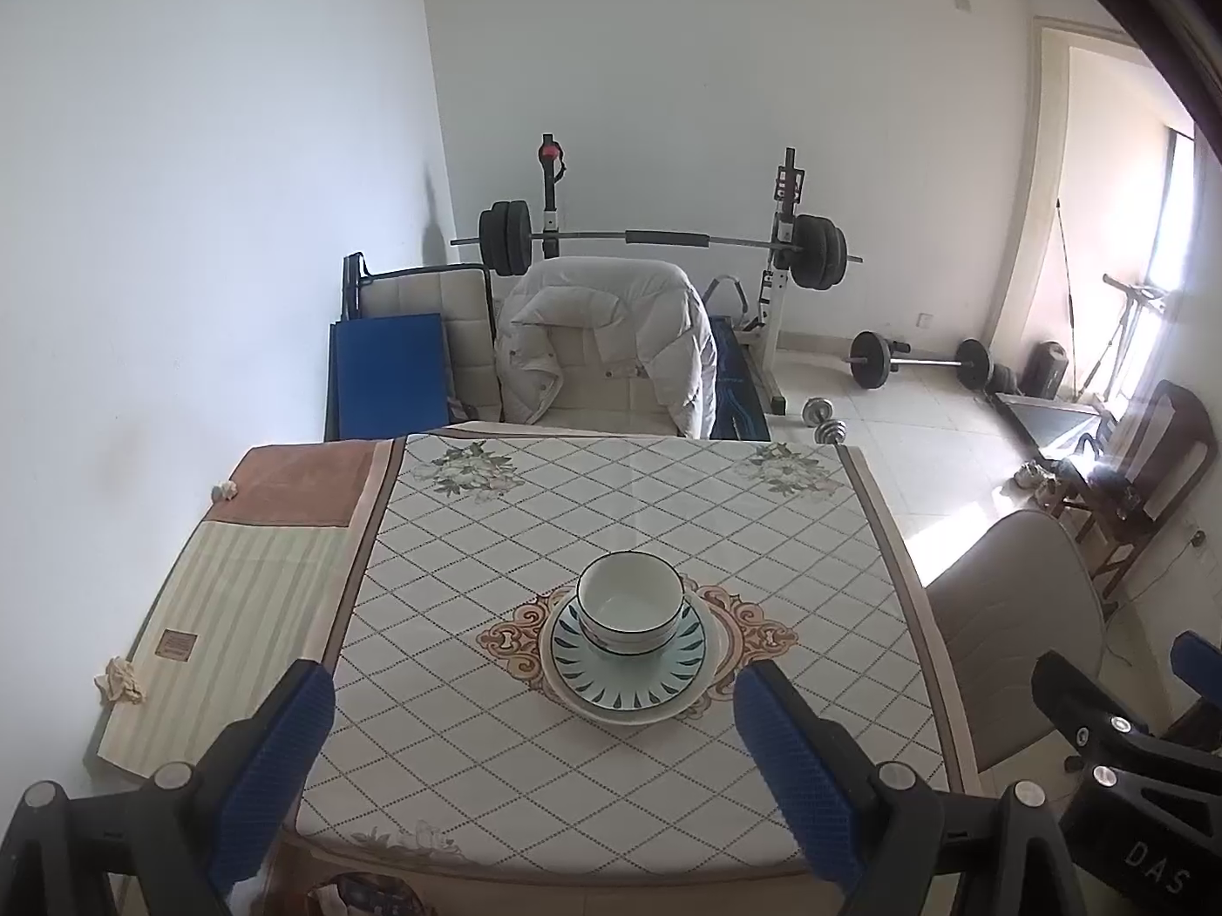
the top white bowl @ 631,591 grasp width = 11.1 centimetres
